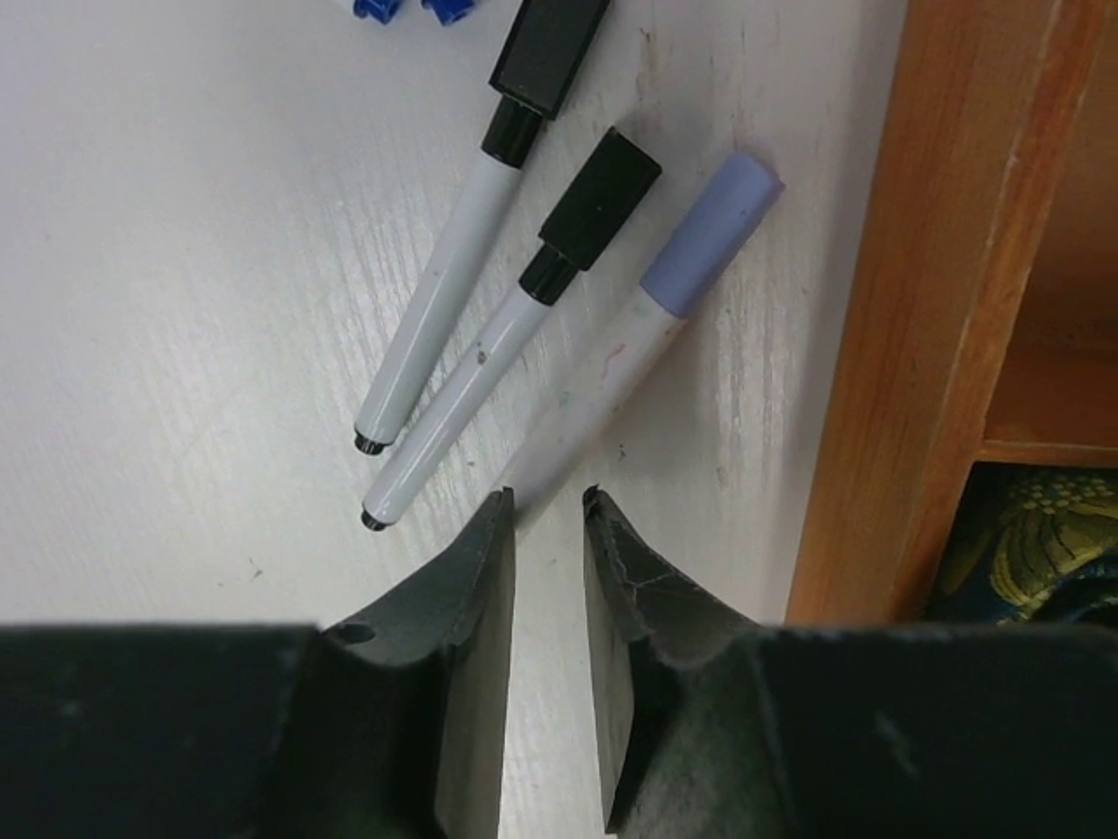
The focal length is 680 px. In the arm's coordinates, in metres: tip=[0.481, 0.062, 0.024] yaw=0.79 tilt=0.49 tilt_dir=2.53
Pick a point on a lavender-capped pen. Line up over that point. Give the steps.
Lavender-capped pen: at (671, 289)
Going straight down, the gripper lands at: (555, 473)
Gap right in the picture ~ 0.024 m
Gap up in the picture ~ 0.046 m
Picture right, in the arm's axes = (cos(yaw), sin(yaw)) = (cos(0.79), sin(0.79)) = (0.704, 0.710)
Picture up, in the arm's axes = (-sin(yaw), cos(yaw)) = (-0.710, 0.704)
Move = gap right * picture right + gap up * picture up = 0.024 * (0.704, 0.710) + 0.046 * (-0.710, 0.704) = (-0.016, 0.049) m
Goal = tip + move = (0.481, 0.062) + (-0.016, 0.049) = (0.465, 0.111) m
Length of the move = sqrt((-0.016)**2 + 0.049**2) = 0.052 m
Lined up before moving (within 0.02 m)? 0.052 >= 0.02, so no
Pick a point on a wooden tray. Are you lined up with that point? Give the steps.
Wooden tray: at (891, 298)
Going straight down, the gripper lands at: (555, 473)
Gap right in the picture ~ 0.060 m
Gap up in the picture ~ 0.048 m
Picture right, in the arm's axes = (cos(yaw), sin(yaw)) = (cos(0.79), sin(0.79)) = (0.704, 0.710)
Picture up, in the arm's axes = (-sin(yaw), cos(yaw)) = (-0.710, 0.704)
Move = gap right * picture right + gap up * picture up = 0.060 * (0.704, 0.710) + 0.048 * (-0.710, 0.704) = (0.008, 0.076) m
Goal = tip + move = (0.481, 0.062) + (0.008, 0.076) = (0.489, 0.138) m
Length of the move = sqrt(0.008**2 + 0.076**2) = 0.076 m
Lined up (within 0.02 m)? 0.076 >= 0.02, so no
